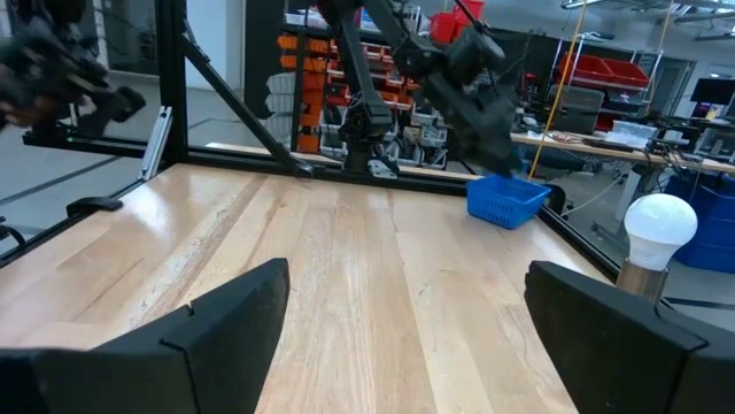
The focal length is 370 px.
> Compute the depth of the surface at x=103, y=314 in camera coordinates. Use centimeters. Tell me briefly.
The surface at x=103, y=314 is at a depth of 33.0 cm.
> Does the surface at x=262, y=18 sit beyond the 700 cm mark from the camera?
nope
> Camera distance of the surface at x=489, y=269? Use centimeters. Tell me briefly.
From the lens, the surface at x=489, y=269 is about 50.4 cm away.
